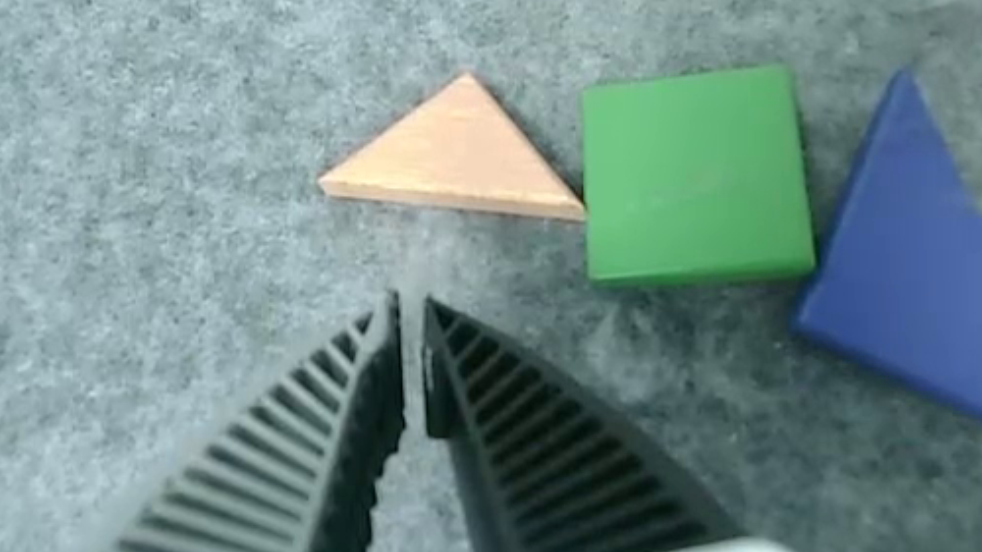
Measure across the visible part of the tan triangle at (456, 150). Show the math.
Real size ≈ 2.7 cm
Opposite edges: (450, 207), (465, 72)
Size in pixels = √((465 - 450)² + (207 - 72)²) = 136 px
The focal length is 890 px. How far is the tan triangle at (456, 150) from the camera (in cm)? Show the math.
Distance from the camera = focal length × real size / size in pixels = 890 × 2.7 / 136 = 17.7 cm
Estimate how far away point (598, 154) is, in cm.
15.8
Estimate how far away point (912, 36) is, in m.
0.169
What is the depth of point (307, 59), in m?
0.188
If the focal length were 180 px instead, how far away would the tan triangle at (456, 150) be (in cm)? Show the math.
Distance from the camera = focal length × real size / size in pixels = 180 × 2.7 / 136 = 3.6 cm
